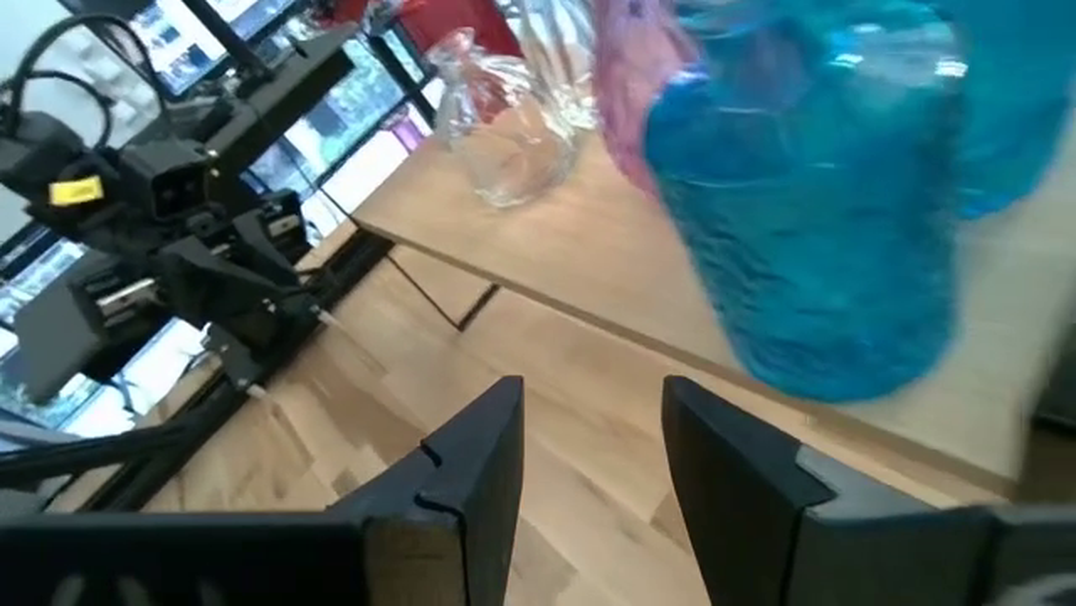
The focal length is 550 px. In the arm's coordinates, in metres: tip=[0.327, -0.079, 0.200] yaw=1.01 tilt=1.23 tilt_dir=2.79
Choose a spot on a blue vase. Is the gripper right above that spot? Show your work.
Blue vase: pixel (801, 135)
Spot straight below the gripper: (705, 518)
Offset right in the image ≈ 0.052 m
Offset up in the image ≈ 0.029 m
Image right, in the arm's axes = (cos(yaw), sin(yaw)) = (cos(1.01), sin(1.01)) = (0.532, 0.847)
Image up, in the arm's axes = (-sin(yaw), cos(yaw)) = (-0.847, 0.532)
Move = offset right × image right + offset up × image up = 0.052 × (0.532, 0.847) + 0.029 × (-0.847, 0.532) = (0.003, 0.059) m
New position = tip + move = (0.327, -0.079) + (0.003, 0.059) = (0.330, -0.020) m
Length of the move = √(0.003² + 0.059²) = 0.059 m
Lined up (within 0.02 m)? 0.059 ≥ 0.02, so no
